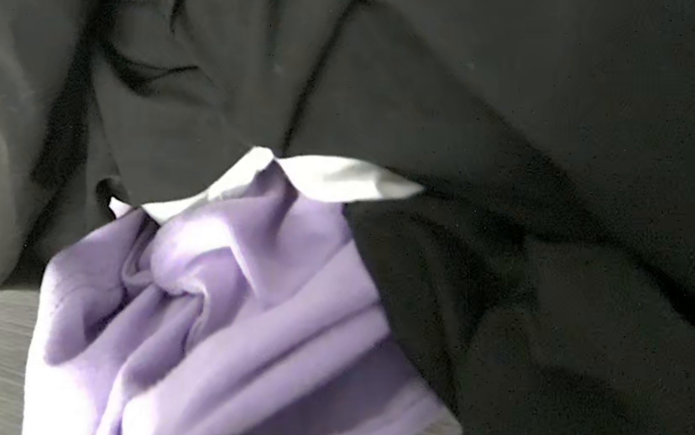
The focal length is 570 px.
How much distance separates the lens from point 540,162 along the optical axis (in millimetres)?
134

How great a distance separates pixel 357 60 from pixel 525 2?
0.04 metres

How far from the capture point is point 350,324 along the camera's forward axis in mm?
129

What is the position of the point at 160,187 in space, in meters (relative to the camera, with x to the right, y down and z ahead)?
(-0.059, -0.008, 0.172)

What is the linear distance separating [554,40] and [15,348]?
0.32 meters

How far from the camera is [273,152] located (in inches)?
6.25

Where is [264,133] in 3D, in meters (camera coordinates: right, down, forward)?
(-0.023, -0.022, 0.156)

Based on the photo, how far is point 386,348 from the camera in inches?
5.33

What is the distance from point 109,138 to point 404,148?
0.09 m

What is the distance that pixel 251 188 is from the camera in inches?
6.61

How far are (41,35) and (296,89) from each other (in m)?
0.08

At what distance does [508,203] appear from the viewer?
0.460ft

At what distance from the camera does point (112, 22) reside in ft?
0.52

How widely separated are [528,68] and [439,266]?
42mm

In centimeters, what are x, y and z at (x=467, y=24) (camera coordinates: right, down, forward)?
(2.4, -3.9, 12.9)

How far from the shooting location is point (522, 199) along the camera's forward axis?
139 millimetres

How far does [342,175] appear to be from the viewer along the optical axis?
15.2 centimetres

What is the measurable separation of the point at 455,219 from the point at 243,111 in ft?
0.20
